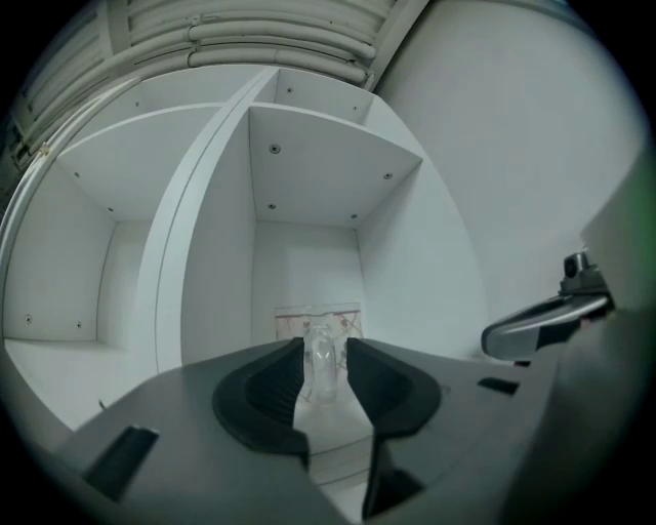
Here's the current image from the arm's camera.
the spot at (248, 278) z distance from camera: 25.2 centimetres.
the spot at (323, 211) z distance from camera: 33.0 centimetres.
the spot at (411, 332) z distance from camera: 23.1 centimetres.
the spot at (403, 272) z distance from camera: 25.8 centimetres.
